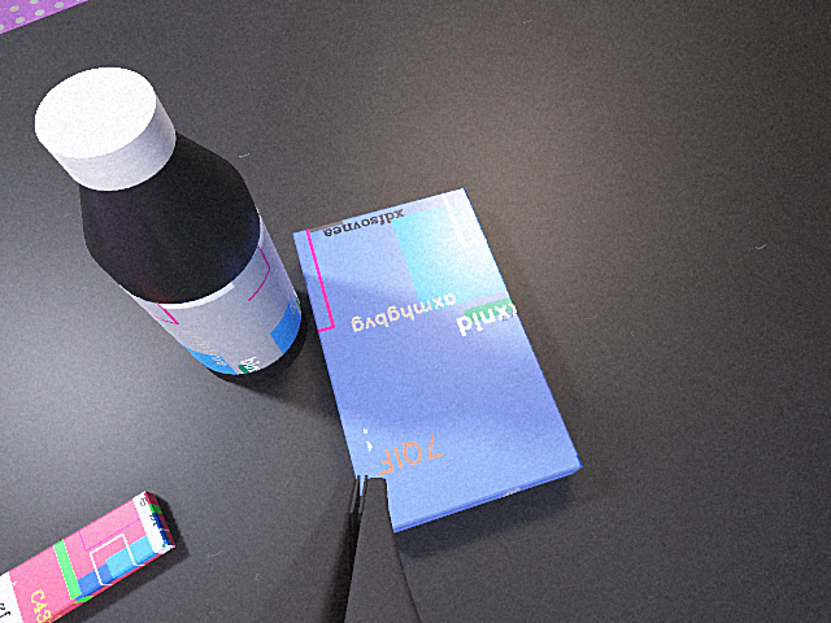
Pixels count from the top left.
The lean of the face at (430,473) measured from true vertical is 90°.
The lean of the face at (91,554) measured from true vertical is 90°.
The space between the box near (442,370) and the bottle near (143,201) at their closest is 0.5 centimetres.
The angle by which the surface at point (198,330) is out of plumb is 0°.
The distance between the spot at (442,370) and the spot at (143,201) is 13.5 centimetres.
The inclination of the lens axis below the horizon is 65°.
